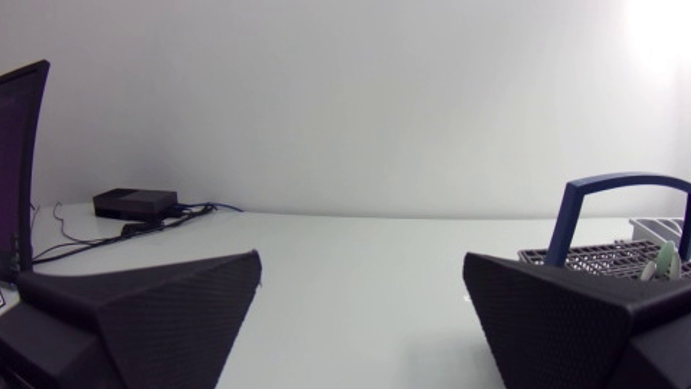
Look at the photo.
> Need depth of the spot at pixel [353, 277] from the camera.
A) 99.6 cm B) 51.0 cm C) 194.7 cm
B
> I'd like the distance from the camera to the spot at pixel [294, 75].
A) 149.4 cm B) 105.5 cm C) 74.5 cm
C
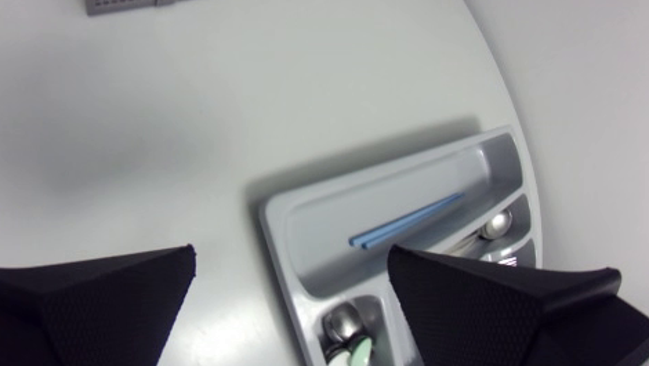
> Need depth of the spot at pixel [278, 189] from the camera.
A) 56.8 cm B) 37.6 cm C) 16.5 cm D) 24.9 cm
D
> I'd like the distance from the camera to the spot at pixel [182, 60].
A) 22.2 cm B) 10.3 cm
A
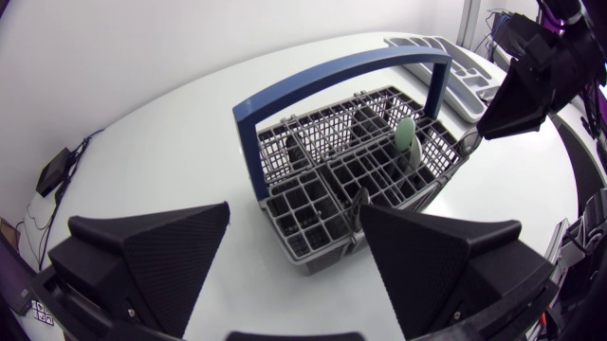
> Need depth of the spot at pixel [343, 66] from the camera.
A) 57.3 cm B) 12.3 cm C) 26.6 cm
B
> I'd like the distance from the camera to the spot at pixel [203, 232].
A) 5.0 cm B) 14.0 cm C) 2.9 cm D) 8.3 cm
D
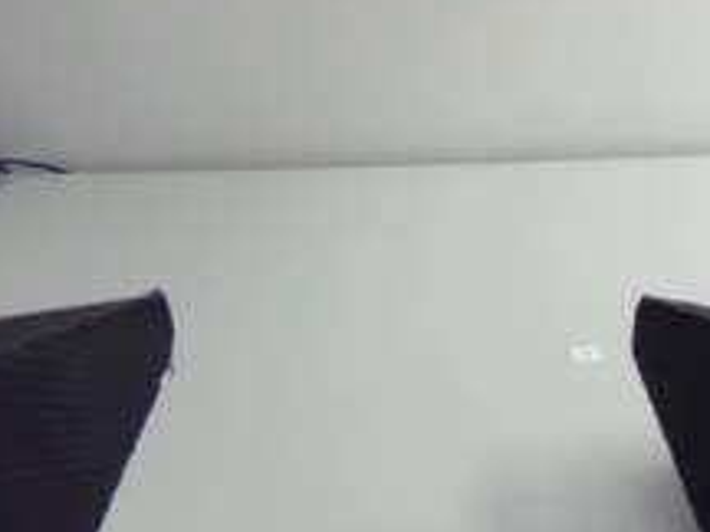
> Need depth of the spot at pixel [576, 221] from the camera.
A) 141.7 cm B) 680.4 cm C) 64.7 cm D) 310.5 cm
C
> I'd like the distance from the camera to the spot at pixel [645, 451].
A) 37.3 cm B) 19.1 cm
A
